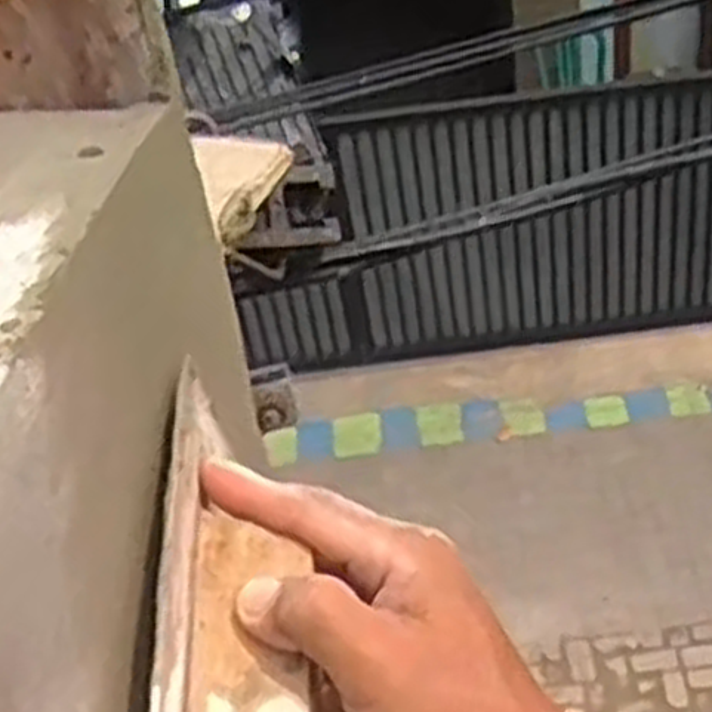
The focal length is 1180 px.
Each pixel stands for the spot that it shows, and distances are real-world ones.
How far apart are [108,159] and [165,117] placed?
3.3 cm

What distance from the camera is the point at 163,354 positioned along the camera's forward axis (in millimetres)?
389

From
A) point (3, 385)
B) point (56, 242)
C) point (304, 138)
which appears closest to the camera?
point (3, 385)

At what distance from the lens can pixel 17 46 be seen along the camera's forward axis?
0.388 meters

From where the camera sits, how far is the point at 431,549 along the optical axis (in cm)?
36.9

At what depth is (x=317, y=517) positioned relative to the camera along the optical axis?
37.8 cm

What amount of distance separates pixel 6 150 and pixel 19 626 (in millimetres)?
152

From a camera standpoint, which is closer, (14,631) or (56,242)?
(14,631)

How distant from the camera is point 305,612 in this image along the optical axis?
1.138ft

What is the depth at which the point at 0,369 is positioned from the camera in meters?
0.288

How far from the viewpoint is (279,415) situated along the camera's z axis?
61.2 cm

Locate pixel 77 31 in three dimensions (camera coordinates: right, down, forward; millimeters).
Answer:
(-85, -99, 383)

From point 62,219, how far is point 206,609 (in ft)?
0.421

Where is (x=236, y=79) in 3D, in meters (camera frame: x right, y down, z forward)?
(-0.082, -0.193, 0.857)

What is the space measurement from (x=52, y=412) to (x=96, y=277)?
0.143 ft

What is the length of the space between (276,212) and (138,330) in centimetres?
22.1

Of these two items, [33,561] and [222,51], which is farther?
[222,51]

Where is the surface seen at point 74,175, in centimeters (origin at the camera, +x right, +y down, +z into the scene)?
(-8.0, -5.2, 35.6)

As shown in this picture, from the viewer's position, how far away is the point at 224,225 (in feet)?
1.526

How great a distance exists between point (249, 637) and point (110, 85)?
18.1 centimetres

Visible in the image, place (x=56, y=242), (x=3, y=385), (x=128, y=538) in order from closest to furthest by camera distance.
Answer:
(x=3, y=385), (x=56, y=242), (x=128, y=538)

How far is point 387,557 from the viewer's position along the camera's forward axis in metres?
0.370

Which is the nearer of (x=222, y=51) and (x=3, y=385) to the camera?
(x=3, y=385)
